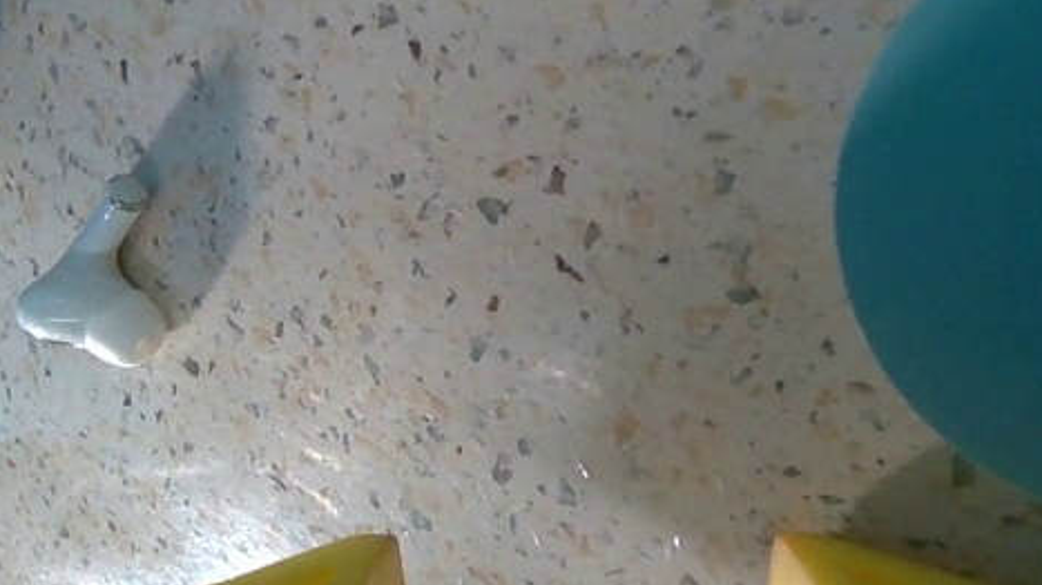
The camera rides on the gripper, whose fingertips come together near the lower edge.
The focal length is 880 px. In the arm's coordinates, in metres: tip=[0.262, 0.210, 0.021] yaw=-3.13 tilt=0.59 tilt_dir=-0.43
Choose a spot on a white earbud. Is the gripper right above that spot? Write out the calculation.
White earbud: pixel (85, 307)
Going straight down, the gripper lands at: (636, 528)
Gap right in the picture ≈ -0.092 m
Gap up in the picture ≈ 0.017 m
Picture right, in the arm's axes = (cos(yaw), sin(yaw)) = (cos(-3.13), sin(-3.13)) = (-1.000, -0.012)
Picture up, in the arm's axes = (-sin(yaw), cos(yaw)) = (0.012, -1.000)
Move = gap right · picture right + gap up · picture up = -0.092 · (-1.000, -0.012) + 0.017 · (0.012, -1.000) = (0.092, -0.016) m
Goal = tip + move = (0.262, 0.210) + (0.092, -0.016) = (0.354, 0.194) m
Length of the move = √(0.092² + (-0.016)²) = 0.093 m
Lined up (within 0.02 m)? 0.093 ≥ 0.02, so no
